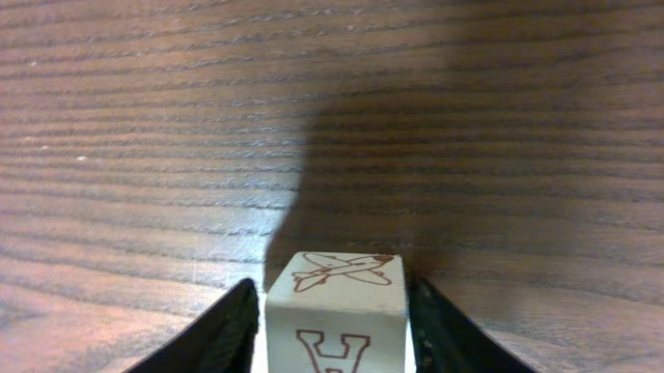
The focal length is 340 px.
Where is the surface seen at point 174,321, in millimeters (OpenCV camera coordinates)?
(-52, 46, 113)

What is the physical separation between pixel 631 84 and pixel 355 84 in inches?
2.54

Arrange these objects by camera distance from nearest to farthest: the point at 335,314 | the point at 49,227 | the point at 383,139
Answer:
the point at 335,314
the point at 383,139
the point at 49,227

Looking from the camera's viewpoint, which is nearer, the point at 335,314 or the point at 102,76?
the point at 335,314

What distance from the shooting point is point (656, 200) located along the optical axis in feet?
0.27

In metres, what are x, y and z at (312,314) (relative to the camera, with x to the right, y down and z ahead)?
(-0.003, 0.026, 0.068)

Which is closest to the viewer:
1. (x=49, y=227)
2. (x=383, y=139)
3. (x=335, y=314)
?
(x=335, y=314)

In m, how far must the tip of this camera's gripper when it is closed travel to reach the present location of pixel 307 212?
0.03

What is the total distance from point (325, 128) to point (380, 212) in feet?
0.09

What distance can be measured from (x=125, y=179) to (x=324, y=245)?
67 mm

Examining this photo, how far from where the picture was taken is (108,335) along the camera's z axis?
119 mm

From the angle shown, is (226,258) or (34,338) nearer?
(226,258)

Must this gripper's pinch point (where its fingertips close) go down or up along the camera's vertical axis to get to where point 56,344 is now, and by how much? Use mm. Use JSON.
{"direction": "down", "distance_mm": 25}

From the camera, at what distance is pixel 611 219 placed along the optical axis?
84mm

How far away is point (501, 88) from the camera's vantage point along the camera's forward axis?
0.08 m

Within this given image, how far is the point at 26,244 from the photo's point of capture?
0.12 meters

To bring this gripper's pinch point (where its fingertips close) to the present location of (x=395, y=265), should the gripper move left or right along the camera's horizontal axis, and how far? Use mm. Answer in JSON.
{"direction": "right", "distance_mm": 17}

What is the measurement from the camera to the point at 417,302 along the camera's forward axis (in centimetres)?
8.7

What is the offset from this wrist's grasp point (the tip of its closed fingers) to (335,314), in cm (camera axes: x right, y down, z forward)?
(0.2, -0.9, -2.7)

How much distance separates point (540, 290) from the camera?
90 millimetres

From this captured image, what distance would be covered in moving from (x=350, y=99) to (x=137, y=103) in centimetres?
6.4

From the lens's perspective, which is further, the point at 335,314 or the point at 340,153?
the point at 340,153

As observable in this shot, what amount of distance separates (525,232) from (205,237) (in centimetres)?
9.2

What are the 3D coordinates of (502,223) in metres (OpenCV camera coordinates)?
(0.046, 0.010, 0.089)

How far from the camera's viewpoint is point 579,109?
0.08m

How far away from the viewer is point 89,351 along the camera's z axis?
12.2cm

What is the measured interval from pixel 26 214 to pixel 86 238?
2.4 cm
